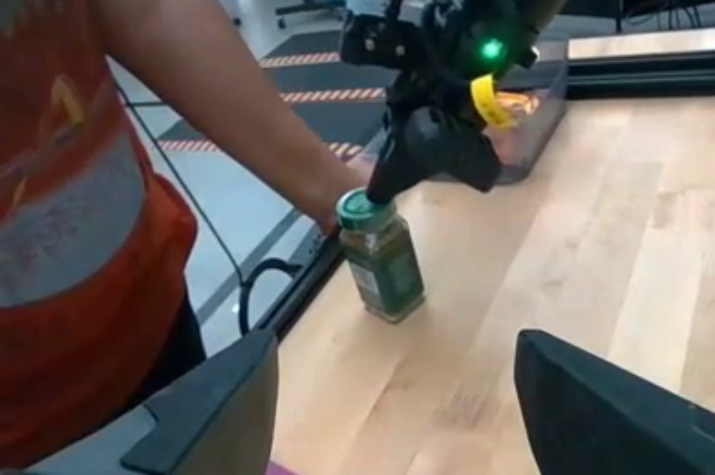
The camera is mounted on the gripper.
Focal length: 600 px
forward reach from the gripper tips to the green-lidded spice jar = 0.349 m
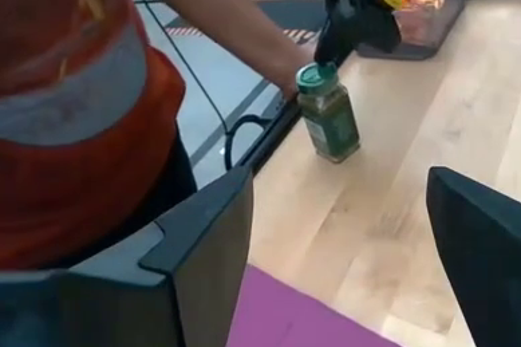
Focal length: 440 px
forward reach from the gripper tips to the green-lidded spice jar = 0.351 m
